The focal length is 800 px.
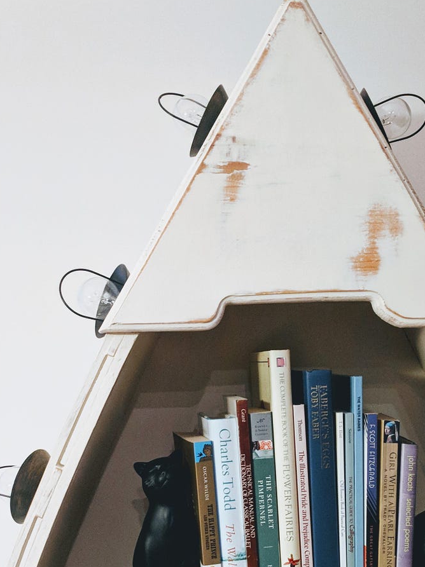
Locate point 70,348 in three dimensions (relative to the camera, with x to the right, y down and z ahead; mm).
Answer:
(-212, 99, 1216)

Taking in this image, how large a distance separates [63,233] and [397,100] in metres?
0.52

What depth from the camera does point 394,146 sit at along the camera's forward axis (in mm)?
1238

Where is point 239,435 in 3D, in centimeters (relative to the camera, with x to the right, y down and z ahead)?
(3, 18, 92)

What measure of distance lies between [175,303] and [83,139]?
18.8 inches

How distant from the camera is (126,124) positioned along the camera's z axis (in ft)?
4.11

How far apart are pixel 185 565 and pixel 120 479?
0.76ft

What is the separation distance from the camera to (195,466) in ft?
3.06

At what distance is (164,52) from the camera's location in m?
1.26

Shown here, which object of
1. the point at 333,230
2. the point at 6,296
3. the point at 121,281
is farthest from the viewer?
the point at 6,296

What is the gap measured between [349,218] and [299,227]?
55mm

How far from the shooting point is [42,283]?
1.23 meters

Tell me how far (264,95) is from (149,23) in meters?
0.44

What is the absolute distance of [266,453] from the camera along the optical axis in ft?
3.02

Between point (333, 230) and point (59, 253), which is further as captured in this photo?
point (59, 253)

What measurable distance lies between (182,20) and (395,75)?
332 mm

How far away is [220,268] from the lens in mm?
870

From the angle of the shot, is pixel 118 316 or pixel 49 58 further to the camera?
pixel 49 58

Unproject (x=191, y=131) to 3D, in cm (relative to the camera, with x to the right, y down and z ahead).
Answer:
(-3, -23, 125)

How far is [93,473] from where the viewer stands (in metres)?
1.07

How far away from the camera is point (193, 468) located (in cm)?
94

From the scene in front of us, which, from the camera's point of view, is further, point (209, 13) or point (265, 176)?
point (209, 13)

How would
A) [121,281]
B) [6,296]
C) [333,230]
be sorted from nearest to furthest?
[333,230] → [121,281] → [6,296]
